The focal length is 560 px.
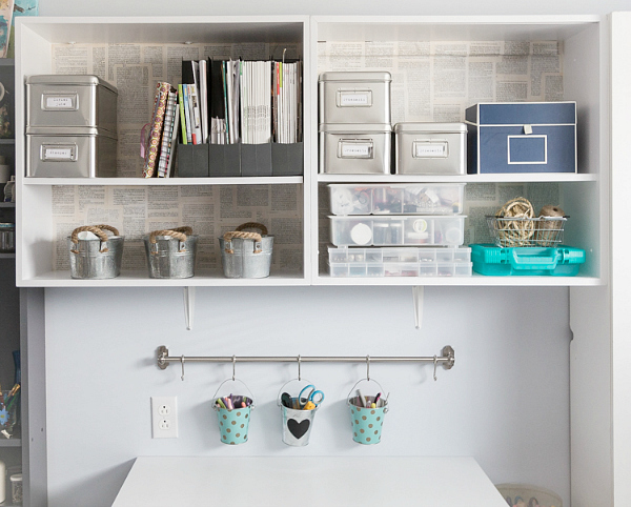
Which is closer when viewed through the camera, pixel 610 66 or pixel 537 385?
pixel 610 66

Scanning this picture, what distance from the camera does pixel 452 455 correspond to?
1673 millimetres

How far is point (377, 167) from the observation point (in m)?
1.39

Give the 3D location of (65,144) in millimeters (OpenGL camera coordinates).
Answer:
(-620, 270, -1397)

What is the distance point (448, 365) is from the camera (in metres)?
1.65

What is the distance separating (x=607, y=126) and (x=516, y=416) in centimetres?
85

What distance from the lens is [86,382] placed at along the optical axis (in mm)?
1659

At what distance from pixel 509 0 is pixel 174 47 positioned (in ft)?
3.23

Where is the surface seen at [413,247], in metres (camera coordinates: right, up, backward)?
(0.25, 0.01, -1.43)

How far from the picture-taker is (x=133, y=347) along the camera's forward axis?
5.44 ft

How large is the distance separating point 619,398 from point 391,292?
63 cm

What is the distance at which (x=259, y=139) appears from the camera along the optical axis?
1.40 m

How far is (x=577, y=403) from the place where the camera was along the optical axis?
1604 mm

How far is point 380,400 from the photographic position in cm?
163

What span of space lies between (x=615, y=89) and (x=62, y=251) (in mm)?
1537

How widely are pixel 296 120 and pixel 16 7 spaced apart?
93cm

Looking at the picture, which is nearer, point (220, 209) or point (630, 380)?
point (630, 380)

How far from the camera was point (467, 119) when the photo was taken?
1.57m

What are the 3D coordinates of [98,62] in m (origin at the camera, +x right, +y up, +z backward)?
(-0.63, 0.55, -1.63)

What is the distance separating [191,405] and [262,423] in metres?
0.21
